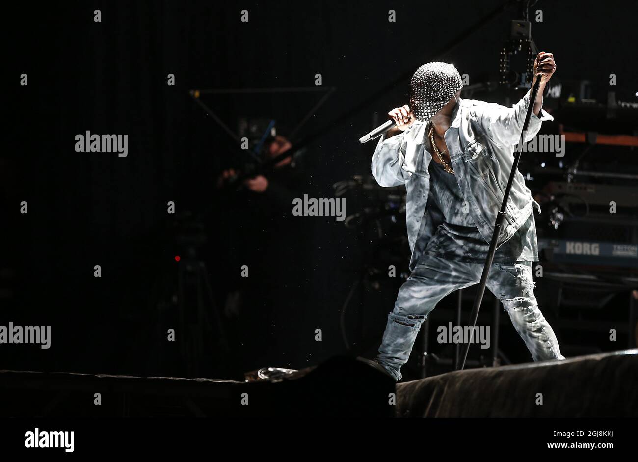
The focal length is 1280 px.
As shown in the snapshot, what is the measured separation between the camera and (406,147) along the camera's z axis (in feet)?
22.2

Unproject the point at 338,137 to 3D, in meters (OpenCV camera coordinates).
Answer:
(0.12, -0.58, 7.92)

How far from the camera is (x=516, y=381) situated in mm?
4141

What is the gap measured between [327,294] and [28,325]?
6.73ft

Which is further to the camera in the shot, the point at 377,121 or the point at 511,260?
the point at 377,121

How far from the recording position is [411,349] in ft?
22.6

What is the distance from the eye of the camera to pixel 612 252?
26.6 ft

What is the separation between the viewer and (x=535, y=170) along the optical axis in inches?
307

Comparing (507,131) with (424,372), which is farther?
(424,372)

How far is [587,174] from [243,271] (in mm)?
2276

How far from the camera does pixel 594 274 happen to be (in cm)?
809

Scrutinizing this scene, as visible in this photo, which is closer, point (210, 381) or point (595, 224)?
point (210, 381)

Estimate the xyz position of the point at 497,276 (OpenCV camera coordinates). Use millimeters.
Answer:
(906, 232, 6484)

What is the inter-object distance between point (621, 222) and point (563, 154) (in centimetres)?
71

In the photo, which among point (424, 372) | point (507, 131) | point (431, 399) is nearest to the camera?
point (431, 399)

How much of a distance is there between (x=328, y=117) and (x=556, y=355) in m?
2.50

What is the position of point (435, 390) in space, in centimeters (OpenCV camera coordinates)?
(44, 61, 489)

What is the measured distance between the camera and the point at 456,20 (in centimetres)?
782

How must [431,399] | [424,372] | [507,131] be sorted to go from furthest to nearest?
[424,372] > [507,131] > [431,399]

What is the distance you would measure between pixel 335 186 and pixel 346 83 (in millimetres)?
671

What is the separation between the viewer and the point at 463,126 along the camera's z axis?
6.49 m

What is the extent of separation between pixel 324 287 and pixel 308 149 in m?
0.88

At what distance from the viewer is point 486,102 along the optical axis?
6629mm
